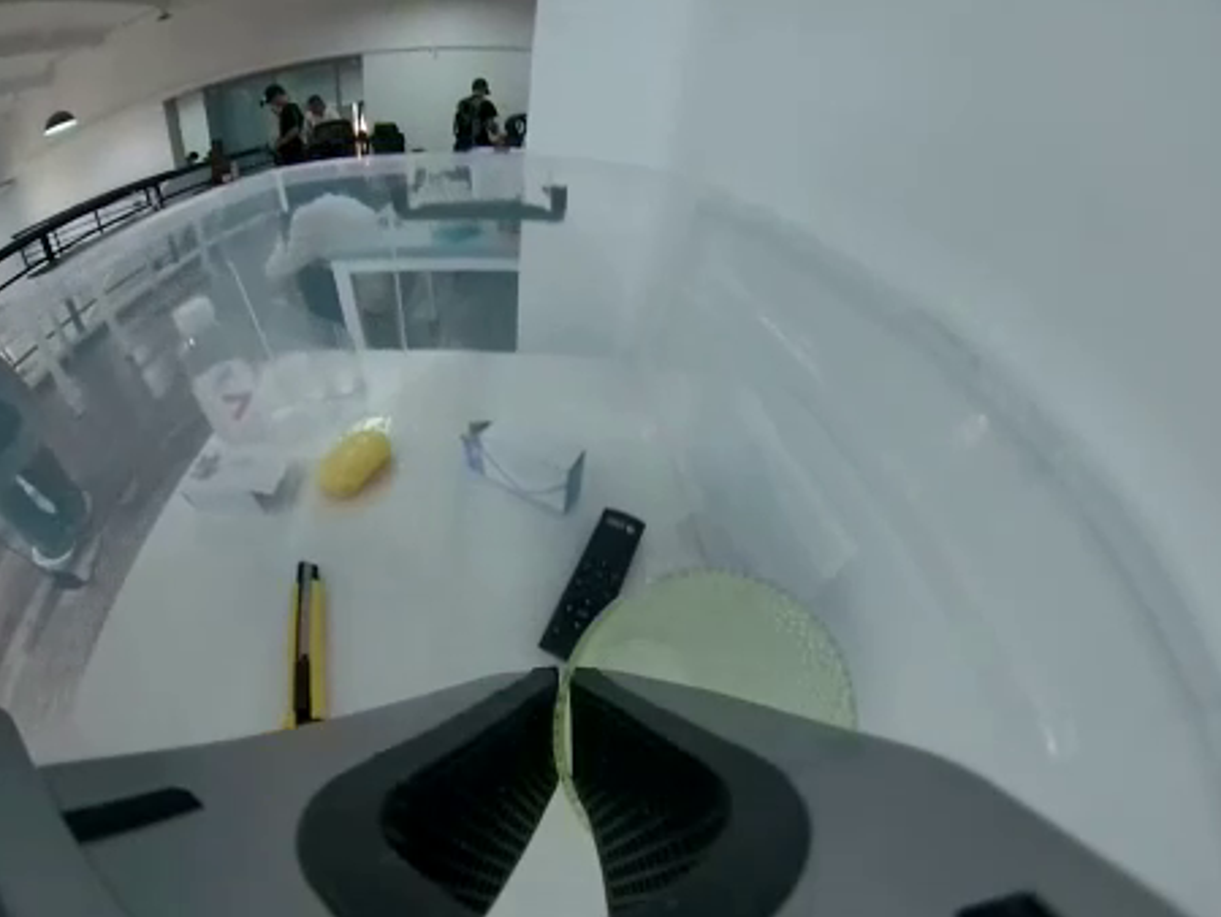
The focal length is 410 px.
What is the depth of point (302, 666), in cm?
26.8
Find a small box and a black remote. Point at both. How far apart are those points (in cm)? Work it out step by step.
Small box: at (538, 470), depth ≈ 38.0 cm
Black remote: at (609, 552), depth ≈ 35.7 cm
Gap in the image plane ≈ 9.7 cm
Depth gap = 38.0 - 35.7 = 2.3 cm
Total distance = sqrt(gap in the image plane^2 + depth gap^2) = sqrt(9.7^2 + 2.3^2) = 10.0 cm
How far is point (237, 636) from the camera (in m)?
0.282
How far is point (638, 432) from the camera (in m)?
0.488
